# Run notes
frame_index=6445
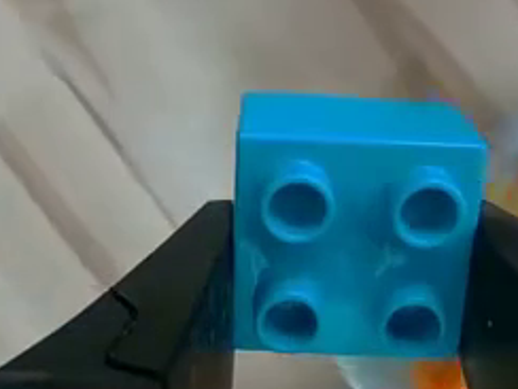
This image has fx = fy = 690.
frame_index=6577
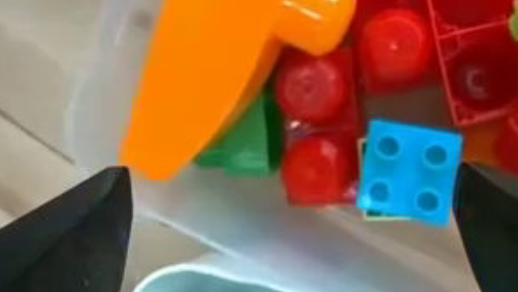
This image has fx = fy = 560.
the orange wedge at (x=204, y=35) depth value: 18.6 cm
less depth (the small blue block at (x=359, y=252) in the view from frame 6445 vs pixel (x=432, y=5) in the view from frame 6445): the small blue block at (x=359, y=252) in the view from frame 6445
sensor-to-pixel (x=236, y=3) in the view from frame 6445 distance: 29.0 cm
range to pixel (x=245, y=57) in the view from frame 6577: 18.6 cm
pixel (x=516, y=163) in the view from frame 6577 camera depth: 18.8 cm
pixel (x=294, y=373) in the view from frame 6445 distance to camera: 31.9 cm
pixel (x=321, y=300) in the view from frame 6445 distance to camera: 9.3 cm
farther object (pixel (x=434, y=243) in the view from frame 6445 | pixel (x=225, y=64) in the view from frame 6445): pixel (x=225, y=64) in the view from frame 6445
